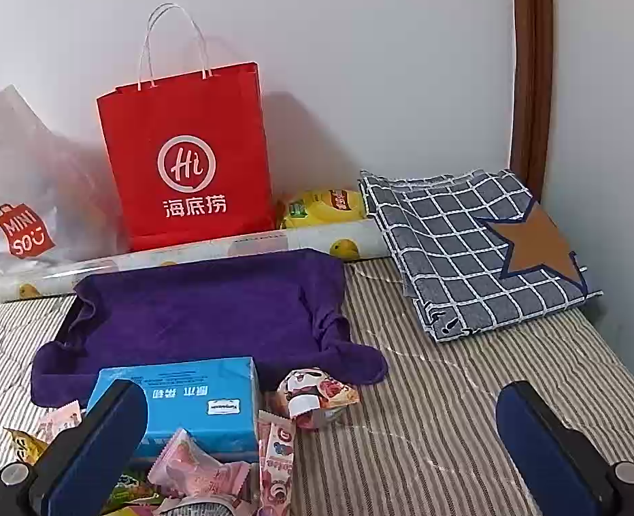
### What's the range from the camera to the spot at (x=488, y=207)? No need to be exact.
61 cm

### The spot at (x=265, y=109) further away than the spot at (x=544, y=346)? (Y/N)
Y

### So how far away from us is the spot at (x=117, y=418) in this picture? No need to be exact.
9 cm

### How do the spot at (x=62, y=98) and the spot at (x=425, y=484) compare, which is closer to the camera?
the spot at (x=425, y=484)

